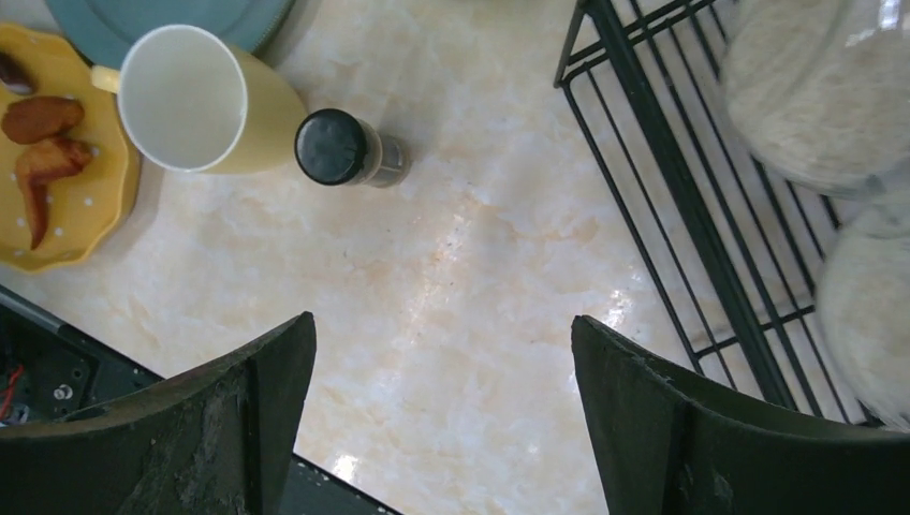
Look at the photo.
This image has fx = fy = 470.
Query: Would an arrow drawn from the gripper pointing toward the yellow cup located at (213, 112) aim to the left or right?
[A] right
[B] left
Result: B
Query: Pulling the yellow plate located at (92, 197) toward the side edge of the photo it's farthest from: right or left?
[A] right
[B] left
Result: A
